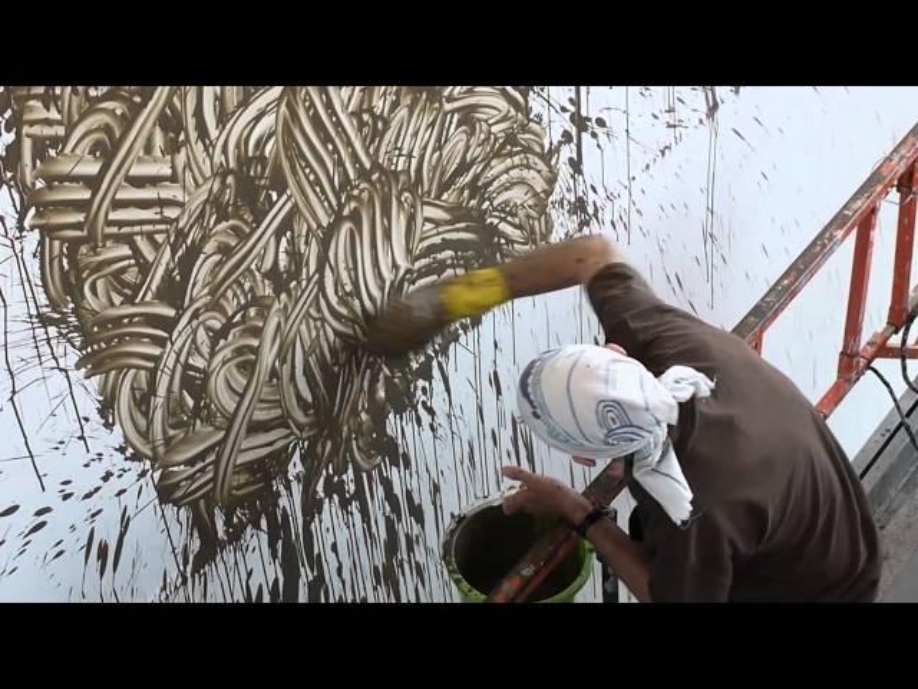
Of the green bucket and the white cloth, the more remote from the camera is the green bucket.
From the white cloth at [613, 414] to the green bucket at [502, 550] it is 0.67 m.
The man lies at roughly 2.46 m from the camera.
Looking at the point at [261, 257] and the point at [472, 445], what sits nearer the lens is the point at [261, 257].
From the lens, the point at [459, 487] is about 3.05 m away.
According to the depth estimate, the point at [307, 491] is 2.72 m from the camera.
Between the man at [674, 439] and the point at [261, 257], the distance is 0.75 m.
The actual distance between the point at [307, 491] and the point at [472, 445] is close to 0.45 m.
